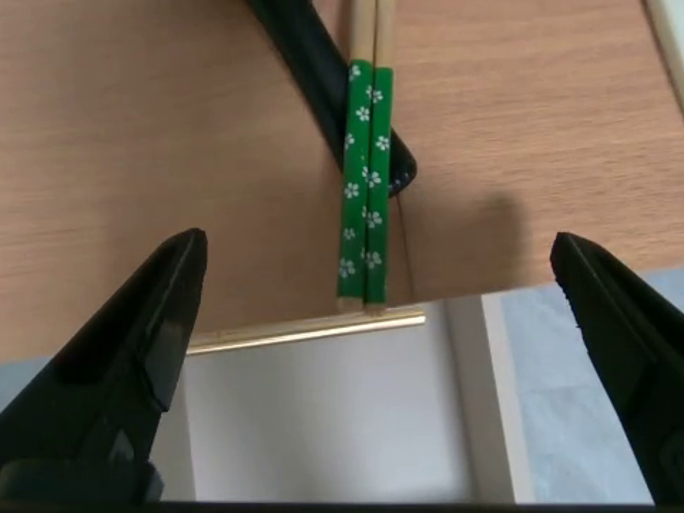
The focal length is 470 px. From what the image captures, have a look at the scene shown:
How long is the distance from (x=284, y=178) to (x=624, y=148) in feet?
0.41

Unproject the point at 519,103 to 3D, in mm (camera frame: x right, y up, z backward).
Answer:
(64, 56, -167)

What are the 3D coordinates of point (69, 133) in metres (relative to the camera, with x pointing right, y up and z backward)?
(-0.097, 0.044, -0.166)

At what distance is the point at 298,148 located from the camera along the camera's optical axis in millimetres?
165

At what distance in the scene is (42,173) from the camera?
16.3 cm

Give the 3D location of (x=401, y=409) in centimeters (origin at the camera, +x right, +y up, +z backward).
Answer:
(6.8, -17.7, -53.7)

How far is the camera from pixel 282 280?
158mm

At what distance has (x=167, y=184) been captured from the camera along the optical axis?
0.16 m

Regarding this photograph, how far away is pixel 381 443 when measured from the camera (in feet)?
1.76

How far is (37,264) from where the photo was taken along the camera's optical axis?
158 millimetres

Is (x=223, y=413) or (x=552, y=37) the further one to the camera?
(x=223, y=413)

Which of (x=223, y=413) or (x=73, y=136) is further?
(x=223, y=413)

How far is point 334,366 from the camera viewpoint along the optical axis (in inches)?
21.44

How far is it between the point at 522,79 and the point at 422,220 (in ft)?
0.21

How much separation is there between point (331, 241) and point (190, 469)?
474 millimetres

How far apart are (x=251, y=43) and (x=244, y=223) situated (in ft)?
0.22

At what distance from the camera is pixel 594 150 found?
16.6cm

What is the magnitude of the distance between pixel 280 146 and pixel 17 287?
100 millimetres

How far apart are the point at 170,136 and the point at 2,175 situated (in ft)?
0.20

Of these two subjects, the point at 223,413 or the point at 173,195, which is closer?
the point at 173,195

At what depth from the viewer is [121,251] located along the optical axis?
0.521 feet
